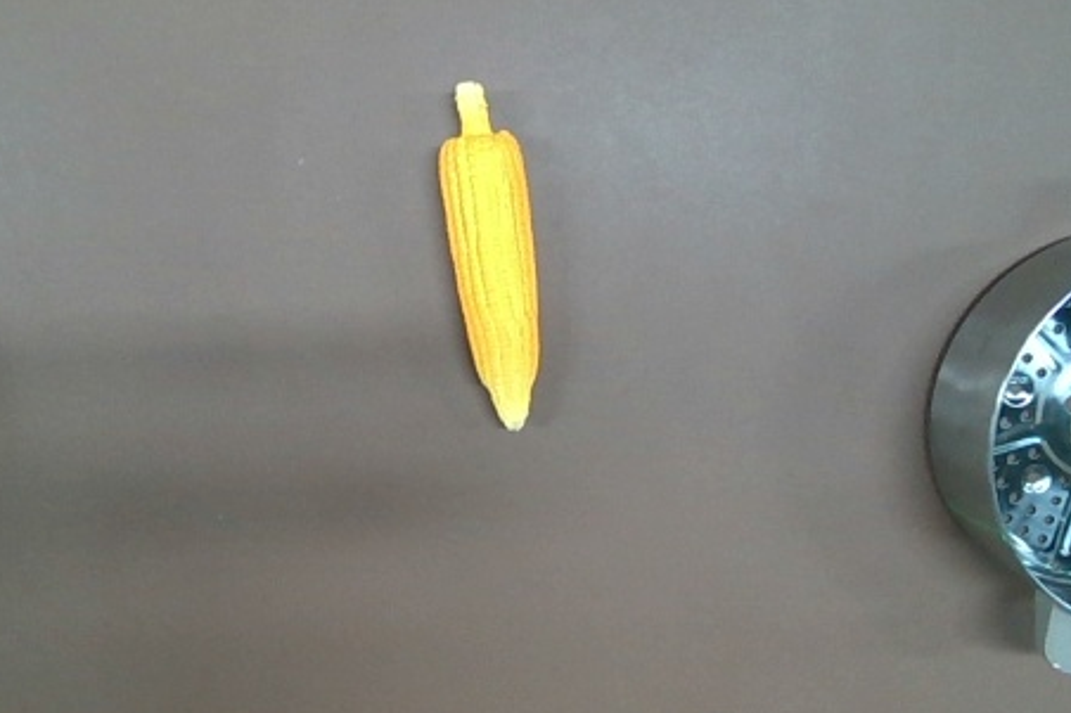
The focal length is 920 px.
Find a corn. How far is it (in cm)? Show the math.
Location: (484, 185)
Endpoints: (468, 81), (520, 428)
Size in the image = √((520 − 468)² + (428 − 81)²) = 351 px
Real size ≈ 20.8 cm
Depth = focal length × real size ÷ size in the image = 920 × 20.8 ÷ 351 = 54.5 cm
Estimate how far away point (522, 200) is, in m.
0.529
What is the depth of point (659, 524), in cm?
60.5
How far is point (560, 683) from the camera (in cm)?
63.1
